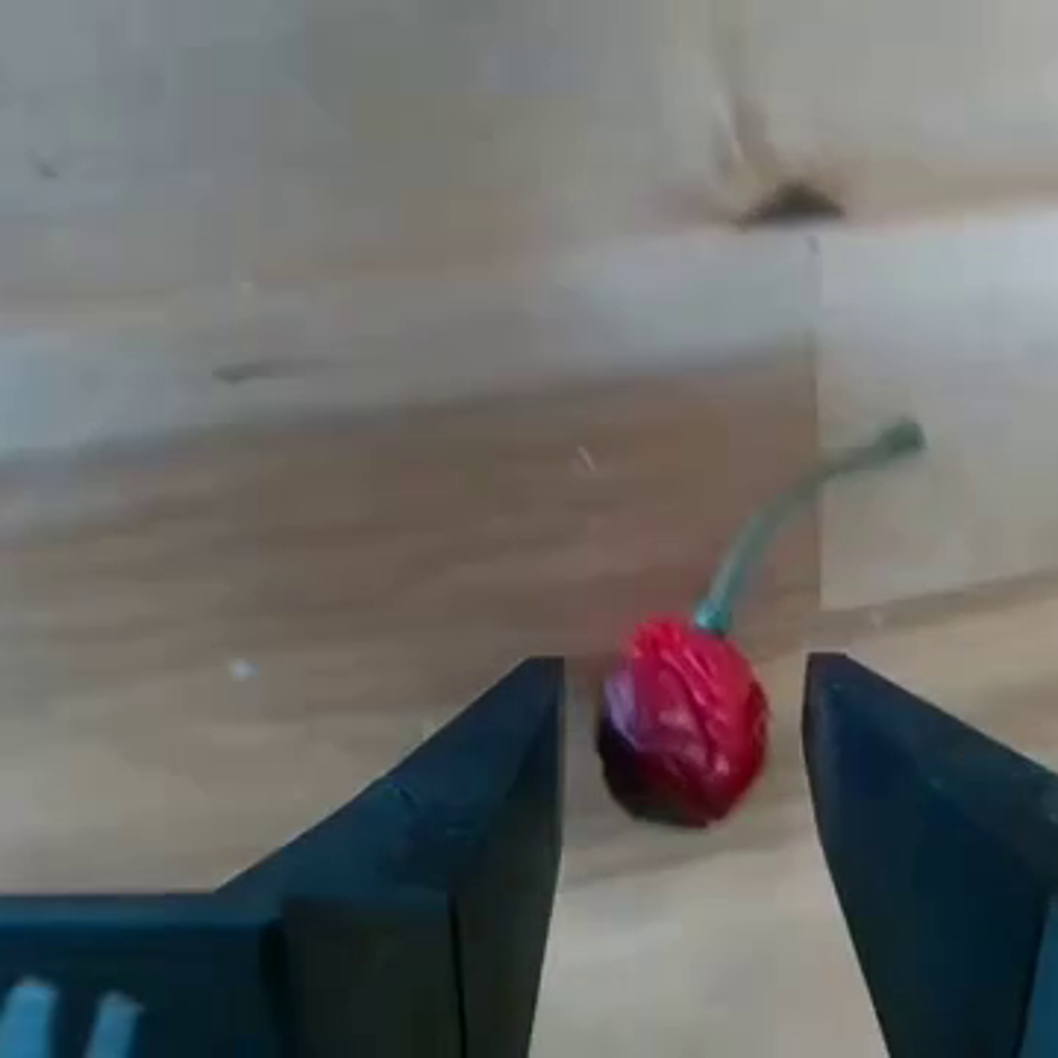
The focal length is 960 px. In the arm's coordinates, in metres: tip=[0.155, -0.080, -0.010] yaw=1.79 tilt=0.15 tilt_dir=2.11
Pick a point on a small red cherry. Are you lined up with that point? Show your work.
Small red cherry: pixel (683, 739)
Spot straight below the gripper: (701, 695)
Offset right in the image: about -0.003 m
Offset up in the image: about -0.003 m
Image right, in the arm's axes = (cos(yaw), sin(yaw)) = (cos(1.79), sin(1.79)) = (-0.217, 0.976)
Image up, in the arm's axes = (-sin(yaw), cos(yaw)) = (-0.976, -0.217)
Move = offset right * image right + offset up * image up = -0.003 * (-0.217, 0.976) + (-0.003) * (-0.976, -0.217) = (0.004, -0.002) m
New position = tip + move = (0.155, -0.080) + (0.004, -0.002) = (0.159, -0.082) m
Distance to move = sqrt(0.004^2 + (-0.002)^2) = 0.004 m
Lined up (within 0.02 m)? 0.004 < 0.02, so yes
